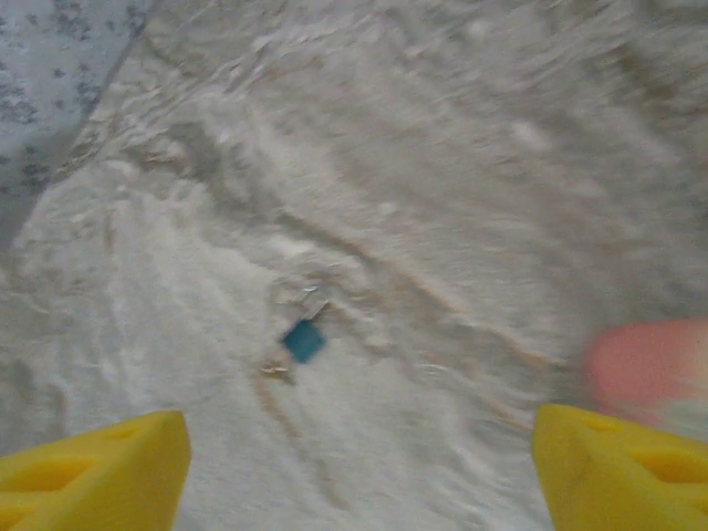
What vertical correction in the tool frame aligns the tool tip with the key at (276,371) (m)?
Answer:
It's 0.129 metres down.
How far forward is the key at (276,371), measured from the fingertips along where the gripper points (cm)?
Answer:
It's 18.0 centimetres.
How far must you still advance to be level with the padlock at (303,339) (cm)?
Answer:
Around 18.6 centimetres to go.
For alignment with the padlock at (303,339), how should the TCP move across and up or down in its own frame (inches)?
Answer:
It's 1.5 inches left and 4.2 inches down.
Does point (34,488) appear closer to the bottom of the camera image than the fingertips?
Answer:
Yes.
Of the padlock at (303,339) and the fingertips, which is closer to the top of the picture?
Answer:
The padlock at (303,339) is nearer the top of the picture than the fingertips.
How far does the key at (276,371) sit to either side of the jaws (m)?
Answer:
It's 0.058 metres left.
